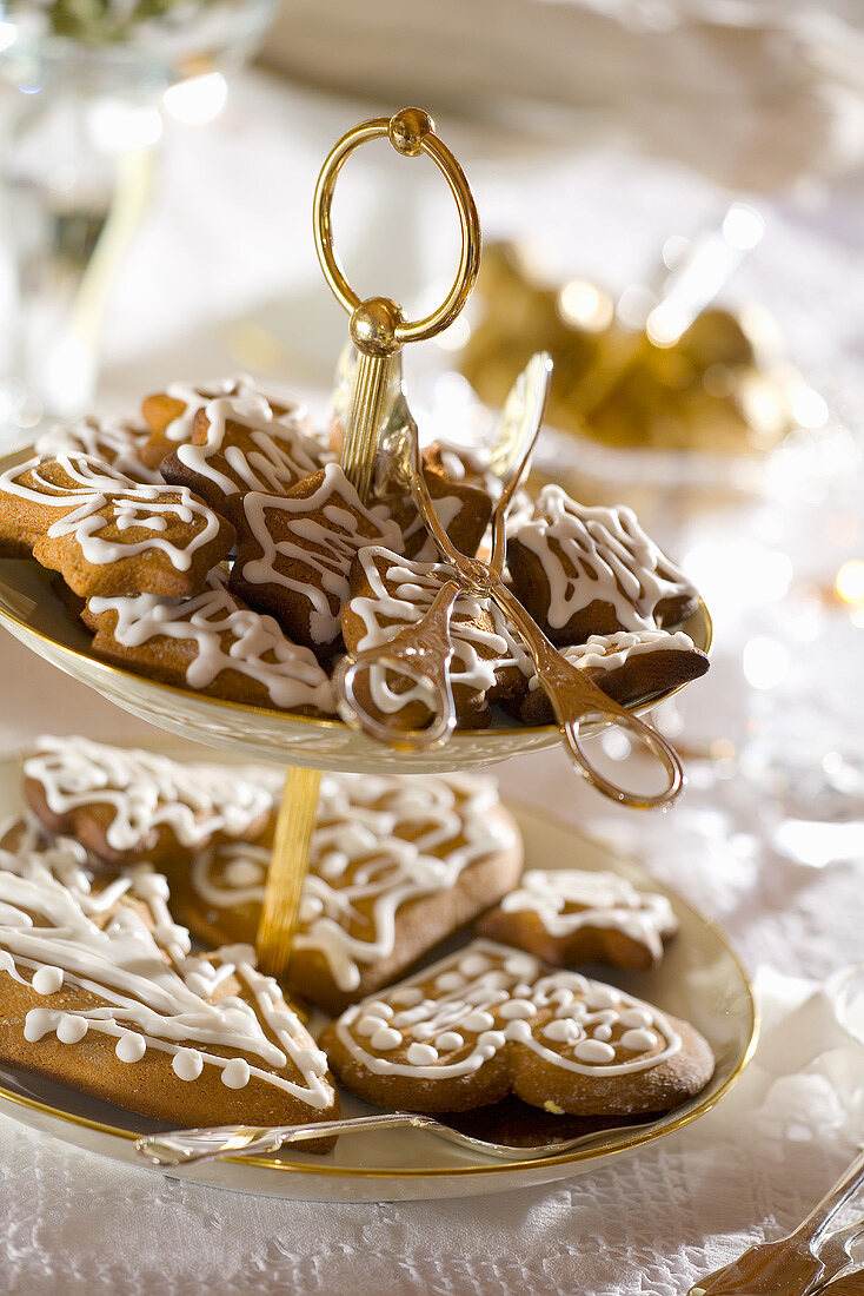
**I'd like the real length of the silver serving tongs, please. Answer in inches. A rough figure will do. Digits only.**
4

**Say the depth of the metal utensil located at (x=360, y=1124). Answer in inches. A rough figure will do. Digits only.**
19

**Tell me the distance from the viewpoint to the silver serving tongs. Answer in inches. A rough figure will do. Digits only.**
19

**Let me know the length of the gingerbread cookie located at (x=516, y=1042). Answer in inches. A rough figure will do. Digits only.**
4

